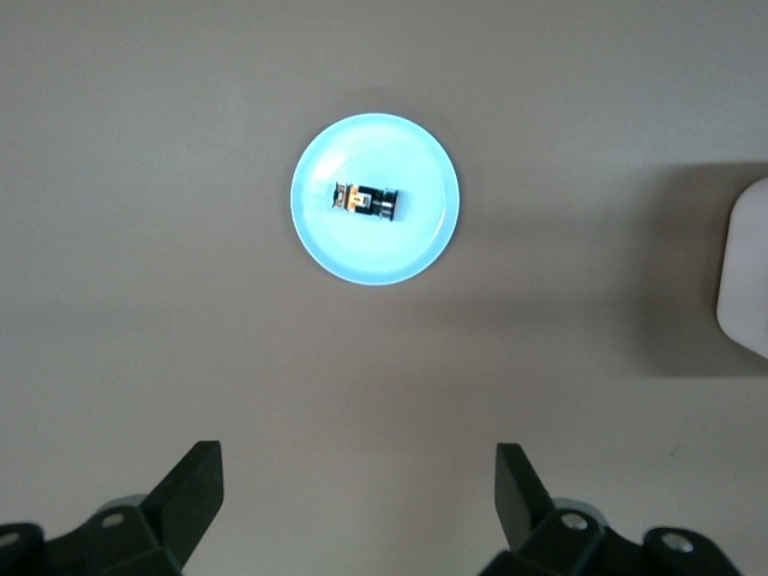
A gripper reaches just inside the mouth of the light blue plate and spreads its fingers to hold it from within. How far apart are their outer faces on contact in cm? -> 17.5
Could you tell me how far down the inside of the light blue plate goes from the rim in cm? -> 1.3
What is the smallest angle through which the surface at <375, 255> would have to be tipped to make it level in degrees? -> 1
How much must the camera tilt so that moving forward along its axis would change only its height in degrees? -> 12
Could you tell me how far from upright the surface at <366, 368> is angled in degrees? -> 90
